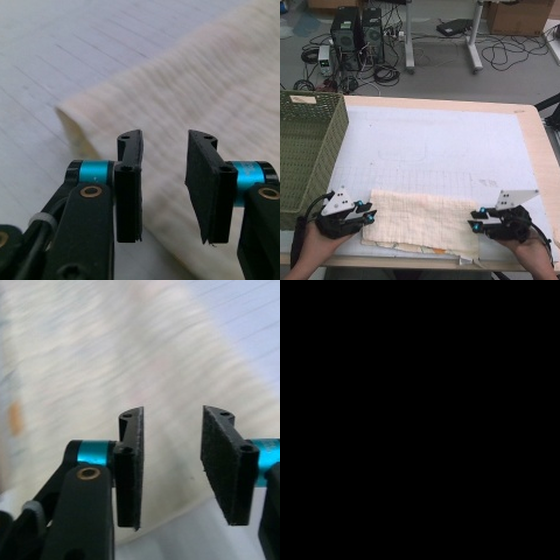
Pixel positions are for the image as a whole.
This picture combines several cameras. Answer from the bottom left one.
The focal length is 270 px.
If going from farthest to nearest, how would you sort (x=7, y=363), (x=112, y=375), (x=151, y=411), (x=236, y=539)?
(x=7, y=363)
(x=112, y=375)
(x=151, y=411)
(x=236, y=539)

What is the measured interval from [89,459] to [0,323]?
8.53 inches

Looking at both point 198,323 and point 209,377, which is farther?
point 198,323

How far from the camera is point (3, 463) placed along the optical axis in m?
0.16

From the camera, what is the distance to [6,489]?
0.15 metres

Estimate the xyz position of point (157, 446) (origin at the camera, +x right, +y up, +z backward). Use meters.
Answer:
(0.010, -0.015, -0.150)

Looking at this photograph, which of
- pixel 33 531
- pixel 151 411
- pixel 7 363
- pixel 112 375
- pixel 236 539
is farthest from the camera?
pixel 7 363

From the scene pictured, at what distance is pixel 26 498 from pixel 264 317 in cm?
19.5

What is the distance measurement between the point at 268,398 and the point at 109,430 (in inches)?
3.73

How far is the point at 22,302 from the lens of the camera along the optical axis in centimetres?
25.2

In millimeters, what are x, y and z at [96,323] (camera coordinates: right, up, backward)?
(-35, 78, -217)

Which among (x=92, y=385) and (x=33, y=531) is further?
(x=92, y=385)

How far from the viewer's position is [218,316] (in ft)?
0.65

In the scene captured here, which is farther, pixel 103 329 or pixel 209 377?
pixel 103 329

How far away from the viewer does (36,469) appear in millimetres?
155

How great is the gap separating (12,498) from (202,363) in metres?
0.14

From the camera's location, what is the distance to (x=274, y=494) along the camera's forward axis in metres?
0.06

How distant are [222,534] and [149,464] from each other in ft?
0.16

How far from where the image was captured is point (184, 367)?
0.579 feet

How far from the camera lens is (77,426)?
0.17 meters

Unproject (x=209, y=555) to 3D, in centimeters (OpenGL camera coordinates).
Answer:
(3.1, -6.0, -11.7)

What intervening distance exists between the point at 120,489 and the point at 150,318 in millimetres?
167

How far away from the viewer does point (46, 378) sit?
19.3 centimetres
